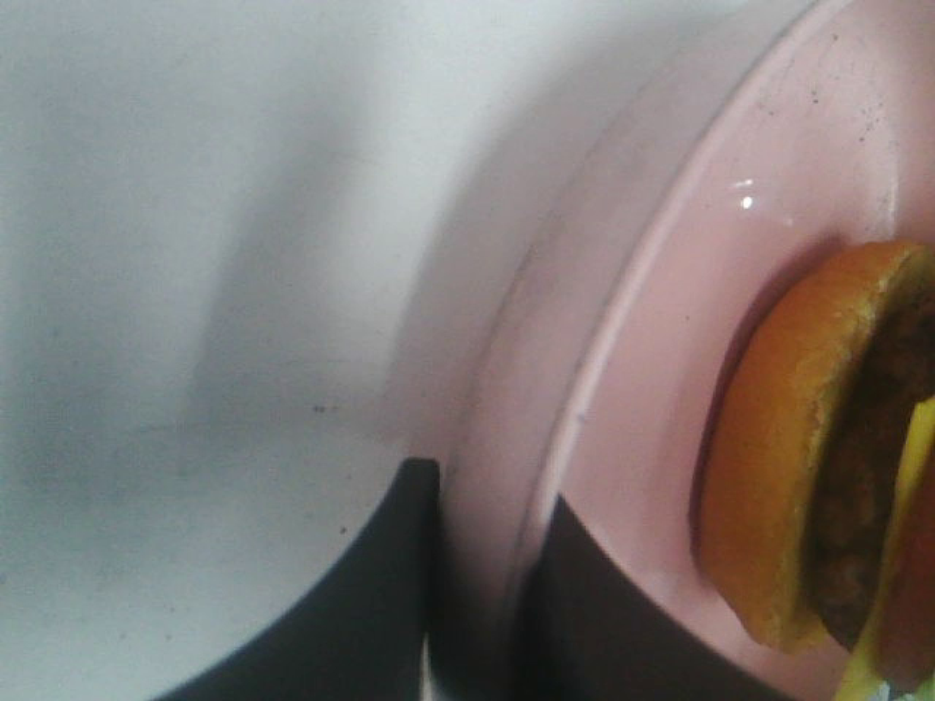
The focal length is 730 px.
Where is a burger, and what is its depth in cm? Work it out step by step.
Pixel: (815, 533)
Edge pixels: (815, 269), (815, 643)
Apparent size = 643 - 269 = 374 px
Physical size ≈ 7.9 cm
Distance = focal length * physical size / apparent size = 730 * 7.9 / 374 = 15.4 cm
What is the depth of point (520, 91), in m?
0.14
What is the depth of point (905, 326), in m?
0.15
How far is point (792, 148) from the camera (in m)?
0.15
